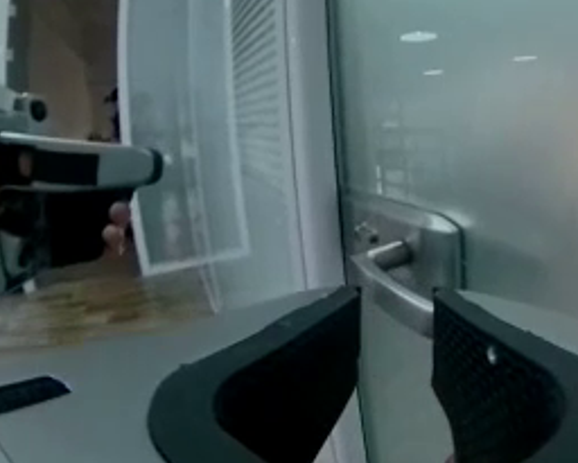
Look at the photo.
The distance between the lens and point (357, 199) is 34.8 cm.
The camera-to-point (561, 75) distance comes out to 12.7 cm.
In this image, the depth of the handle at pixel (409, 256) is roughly 27.0 cm.
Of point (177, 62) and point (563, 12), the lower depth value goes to point (563, 12).
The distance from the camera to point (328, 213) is 37.7 cm.
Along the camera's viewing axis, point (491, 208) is 20.0 cm out.
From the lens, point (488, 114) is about 17.9 cm away.
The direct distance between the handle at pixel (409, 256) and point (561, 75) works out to 17.9 cm.
